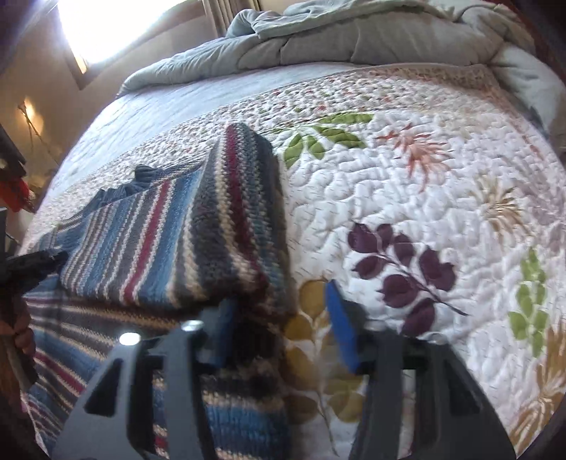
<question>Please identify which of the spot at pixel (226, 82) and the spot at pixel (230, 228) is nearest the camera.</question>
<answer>spot at pixel (230, 228)</answer>
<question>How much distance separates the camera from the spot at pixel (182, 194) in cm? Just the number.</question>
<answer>19.6</answer>
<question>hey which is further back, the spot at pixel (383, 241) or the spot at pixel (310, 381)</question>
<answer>spot at pixel (383, 241)</answer>
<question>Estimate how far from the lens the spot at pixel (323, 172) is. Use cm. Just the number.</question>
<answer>18.6</answer>
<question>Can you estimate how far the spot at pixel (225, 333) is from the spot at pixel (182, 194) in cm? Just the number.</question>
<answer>16.2</answer>
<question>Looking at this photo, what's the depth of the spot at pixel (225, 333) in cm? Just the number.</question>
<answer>7.7</answer>
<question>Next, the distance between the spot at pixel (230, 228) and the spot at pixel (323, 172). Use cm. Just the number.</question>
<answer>10.5</answer>
